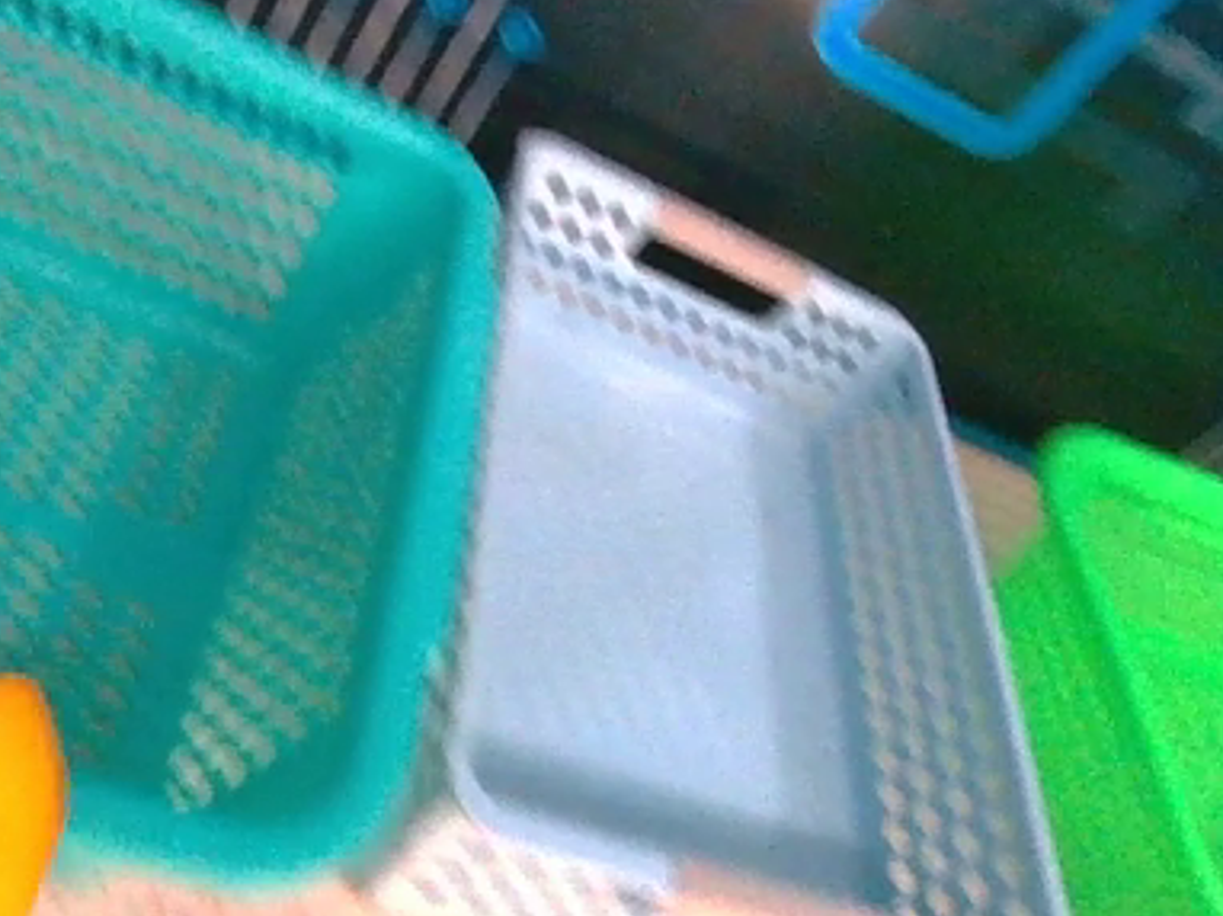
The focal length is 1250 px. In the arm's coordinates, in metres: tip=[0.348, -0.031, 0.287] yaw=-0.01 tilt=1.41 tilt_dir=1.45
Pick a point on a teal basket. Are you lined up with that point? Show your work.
Teal basket: pixel (59, 325)
Spot straight below the gripper: below the picture
Gap right in the picture ≈ -0.073 m
Gap up in the picture ≈ 0.266 m
Picture right, in the arm's axes = (cos(yaw), sin(yaw)) = (cos(-0.01), sin(-0.01)) = (1.000, -0.010)
Picture up, in the arm's axes = (-sin(yaw), cos(yaw)) = (0.010, 1.000)
Move = gap right × picture right + gap up × picture up = -0.073 × (1.000, -0.010) + 0.266 × (0.010, 1.000) = (-0.070, 0.267) m
Goal = tip + move = (0.348, -0.031) + (-0.070, 0.267) = (0.278, 0.236) m
Distance to move = √((-0.070)² + 0.267²) = 0.276 m
Lined up (within 0.02 m)? 0.276 ≥ 0.02, so no
